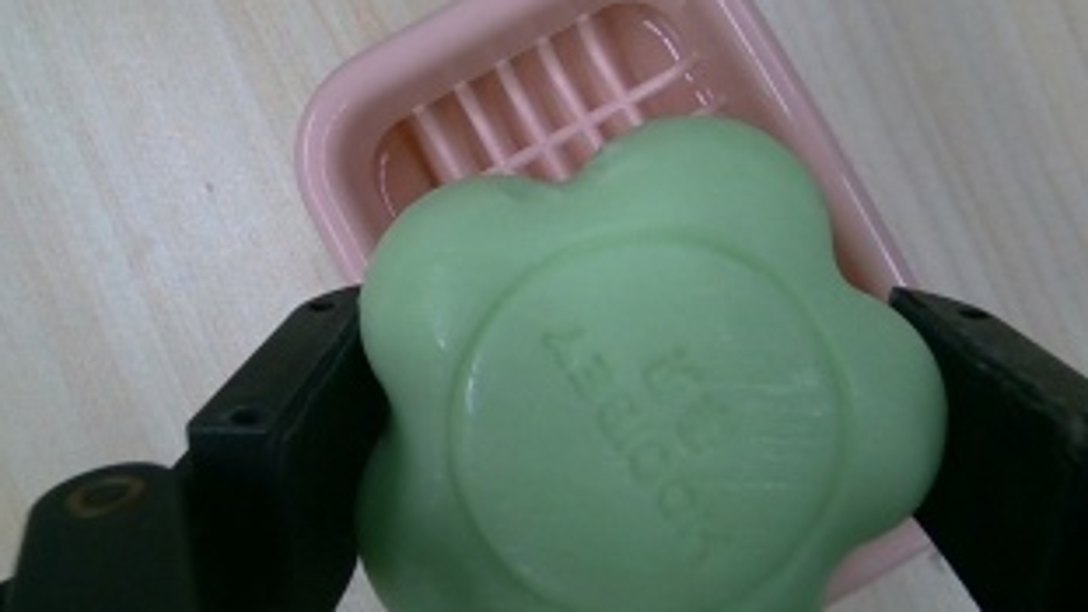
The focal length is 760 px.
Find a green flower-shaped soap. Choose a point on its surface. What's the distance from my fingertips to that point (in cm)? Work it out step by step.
Where the fingertips would meet: pixel (618, 320), depth: about 11.2 cm
Green flower-shaped soap: pixel (666, 400), depth: about 7.0 cm
Ahead = object depth - fingertip depth = 7.0 - 11.2 = -4.2 cm
Right of the fingertips: about 0.1 cm
Down from the fingertips: about 0.5 cm
Distance = sqrt(ahead^2 + right^2 + down^2) = sqrt((-4.2)^2 + 0.1^2 + 0.5^2) = 4.2 cm
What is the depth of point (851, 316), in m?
0.077
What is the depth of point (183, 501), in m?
0.064
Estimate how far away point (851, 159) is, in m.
0.163
